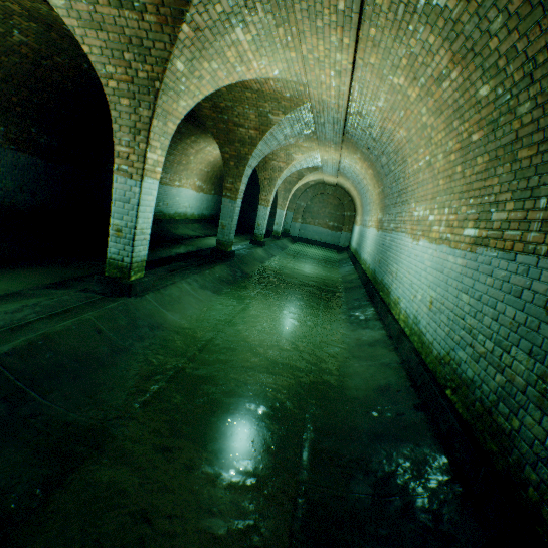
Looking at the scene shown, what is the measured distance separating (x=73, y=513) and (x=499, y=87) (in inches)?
194

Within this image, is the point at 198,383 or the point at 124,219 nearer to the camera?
the point at 198,383

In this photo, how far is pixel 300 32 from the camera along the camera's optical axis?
4407 millimetres

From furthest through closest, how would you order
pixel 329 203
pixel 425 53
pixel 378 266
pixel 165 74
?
pixel 329 203, pixel 378 266, pixel 165 74, pixel 425 53

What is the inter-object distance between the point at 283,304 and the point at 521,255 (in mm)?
5963

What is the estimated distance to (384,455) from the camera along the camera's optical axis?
121 inches

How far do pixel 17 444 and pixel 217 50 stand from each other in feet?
16.6

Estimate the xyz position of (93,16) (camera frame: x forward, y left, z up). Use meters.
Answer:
(4.07, 2.24, 3.21)

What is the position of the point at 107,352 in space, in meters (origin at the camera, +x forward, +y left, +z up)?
(3.98, 1.98, -0.93)

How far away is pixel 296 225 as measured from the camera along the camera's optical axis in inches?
954

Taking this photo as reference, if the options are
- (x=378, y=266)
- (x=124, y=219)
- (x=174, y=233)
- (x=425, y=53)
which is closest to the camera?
(x=425, y=53)

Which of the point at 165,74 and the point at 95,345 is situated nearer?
the point at 95,345

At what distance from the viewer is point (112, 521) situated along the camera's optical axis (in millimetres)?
2311

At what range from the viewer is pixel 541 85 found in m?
2.40

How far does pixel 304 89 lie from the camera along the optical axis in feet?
22.0

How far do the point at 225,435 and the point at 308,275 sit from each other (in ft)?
32.7

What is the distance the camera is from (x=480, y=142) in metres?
3.51

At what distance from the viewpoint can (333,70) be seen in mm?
5299

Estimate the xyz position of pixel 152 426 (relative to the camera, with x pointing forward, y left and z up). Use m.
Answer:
(3.25, 1.18, -1.49)

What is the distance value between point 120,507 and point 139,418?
97cm

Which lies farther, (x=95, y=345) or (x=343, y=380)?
(x=343, y=380)

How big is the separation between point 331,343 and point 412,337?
1.45 m

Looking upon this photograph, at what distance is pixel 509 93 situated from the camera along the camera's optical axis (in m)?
2.80
